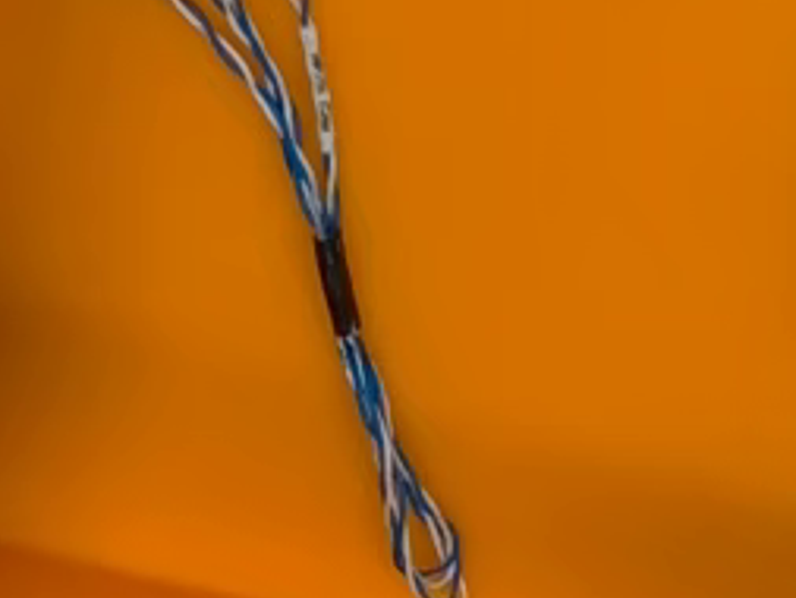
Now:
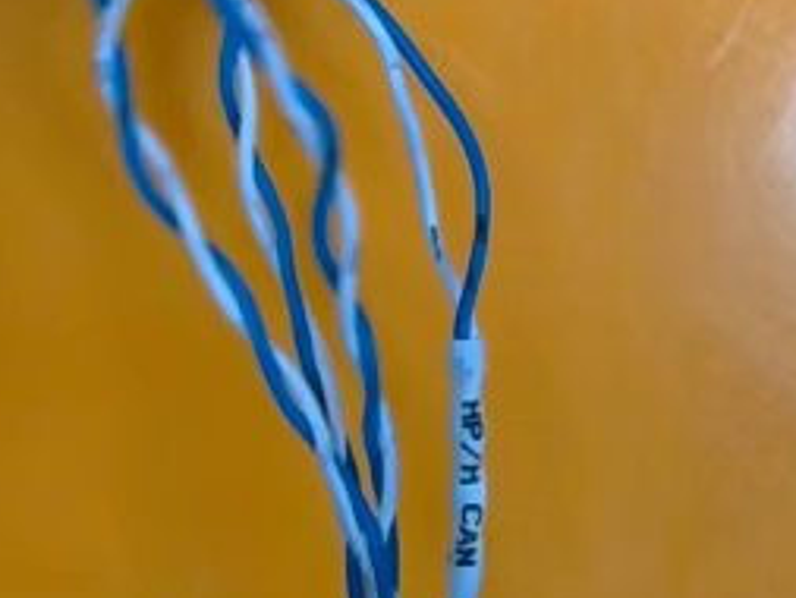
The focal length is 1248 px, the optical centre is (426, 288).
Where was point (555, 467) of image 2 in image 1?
[514, 65]
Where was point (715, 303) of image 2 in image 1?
out of view
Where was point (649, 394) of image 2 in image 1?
[555, 9]
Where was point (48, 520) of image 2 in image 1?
[253, 161]
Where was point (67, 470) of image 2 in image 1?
[255, 131]
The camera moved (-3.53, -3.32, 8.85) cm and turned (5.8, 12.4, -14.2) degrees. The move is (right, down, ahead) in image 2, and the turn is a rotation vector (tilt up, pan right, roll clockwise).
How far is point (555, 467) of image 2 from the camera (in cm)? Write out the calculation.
In image 1: (514, 65)
Lens distortion: small
Corrected for the turn = (514, 65) rotated by (-5.8, -12.4, 14.2) degrees = (282, 187)
Disparity in y = 187 − 467 = -280 px
Pixels from centre = 187 − 288 = -101 px
Depth = (focal length × move down − pixels from centre × move ahead) / disparity = (1248 × (-3.32) − (-101) × 8.85) / (-280) = (-4143.36 − (-893.85)) / (-280) = -3249.51 / (-280) = 11.6 cm
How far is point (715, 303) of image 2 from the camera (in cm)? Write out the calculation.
In image 1: out of view, so can't triangulate
Estimated depth ≈ 11.3 cm
